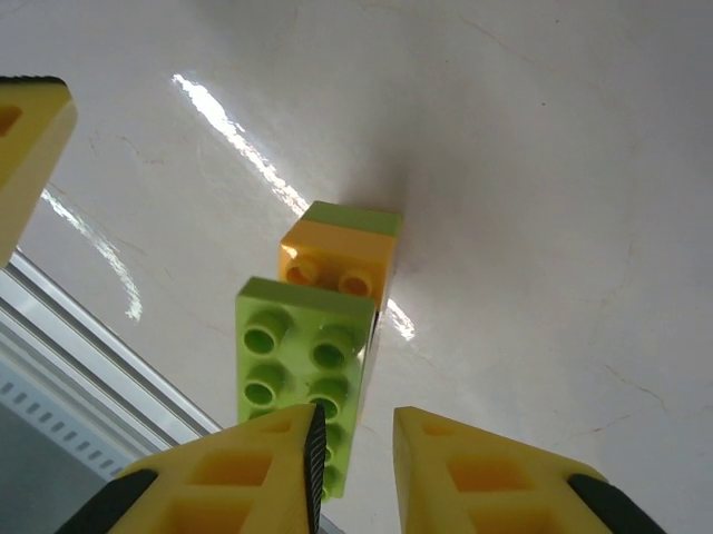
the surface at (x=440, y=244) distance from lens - 8 in.
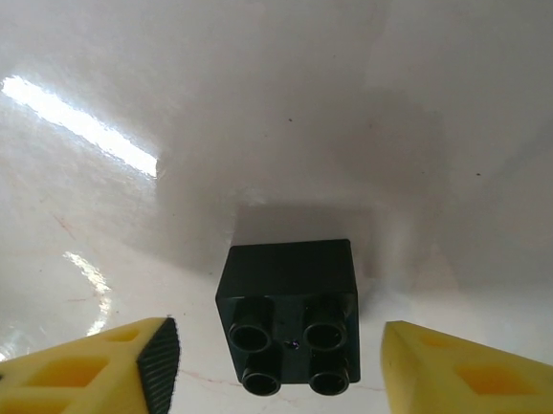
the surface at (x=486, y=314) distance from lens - 4 in.
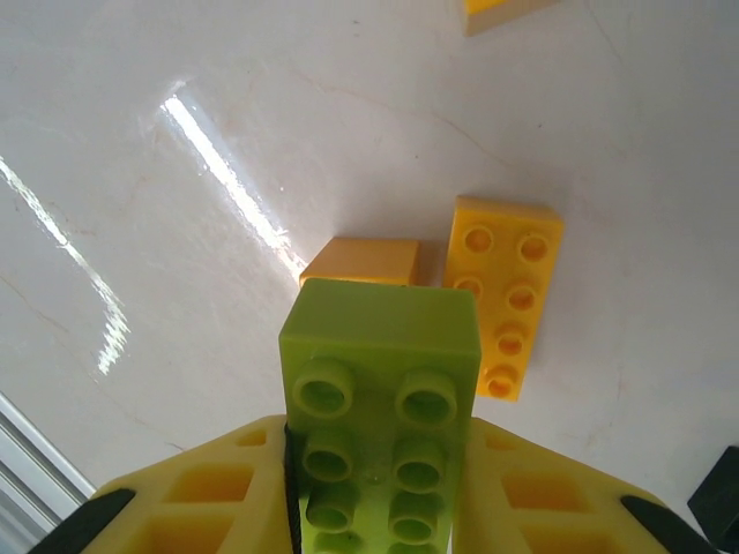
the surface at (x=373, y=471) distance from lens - 3 in.
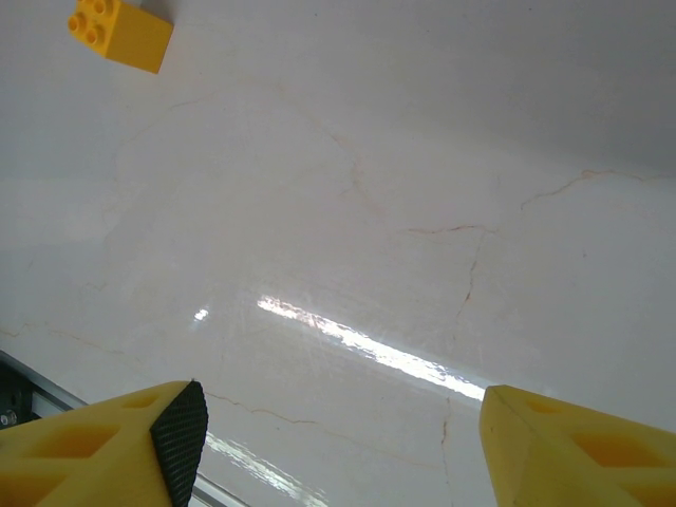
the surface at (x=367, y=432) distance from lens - 9 in.
